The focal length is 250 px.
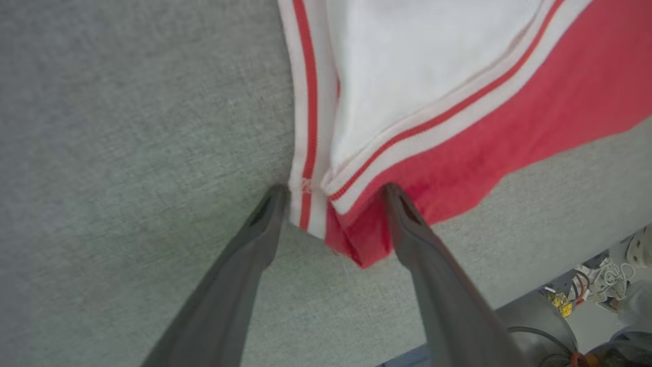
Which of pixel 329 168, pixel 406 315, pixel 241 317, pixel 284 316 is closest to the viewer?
pixel 241 317

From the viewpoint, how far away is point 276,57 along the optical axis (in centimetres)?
8.1

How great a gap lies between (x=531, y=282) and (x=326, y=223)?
0.152 metres

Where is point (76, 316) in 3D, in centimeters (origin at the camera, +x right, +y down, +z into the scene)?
(-10.3, 5.9, 9.7)

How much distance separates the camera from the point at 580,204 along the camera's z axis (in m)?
0.135

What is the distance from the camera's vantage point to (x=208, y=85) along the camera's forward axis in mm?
79

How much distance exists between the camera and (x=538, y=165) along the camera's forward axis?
0.117m

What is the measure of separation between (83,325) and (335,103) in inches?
5.48

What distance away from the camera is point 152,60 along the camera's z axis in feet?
0.243

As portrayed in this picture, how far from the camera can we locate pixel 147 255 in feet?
0.309

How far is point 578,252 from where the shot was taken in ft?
0.514

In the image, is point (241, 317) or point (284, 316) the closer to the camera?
point (241, 317)

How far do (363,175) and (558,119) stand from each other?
9.3cm

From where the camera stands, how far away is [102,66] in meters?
0.072

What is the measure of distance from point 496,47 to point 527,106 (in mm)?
30

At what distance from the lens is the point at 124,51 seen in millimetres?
72

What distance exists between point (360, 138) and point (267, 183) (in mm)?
39

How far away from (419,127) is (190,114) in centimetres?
8.3

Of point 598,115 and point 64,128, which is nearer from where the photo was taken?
point 64,128

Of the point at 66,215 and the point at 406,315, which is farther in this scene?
the point at 406,315

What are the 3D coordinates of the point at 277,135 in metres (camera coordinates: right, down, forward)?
(-0.017, -0.014, 0.089)

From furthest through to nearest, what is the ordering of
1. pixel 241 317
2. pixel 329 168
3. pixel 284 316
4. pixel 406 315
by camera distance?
pixel 406 315 > pixel 284 316 > pixel 329 168 > pixel 241 317

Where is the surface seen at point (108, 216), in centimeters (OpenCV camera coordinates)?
(-7.8, 1.5, 8.6)
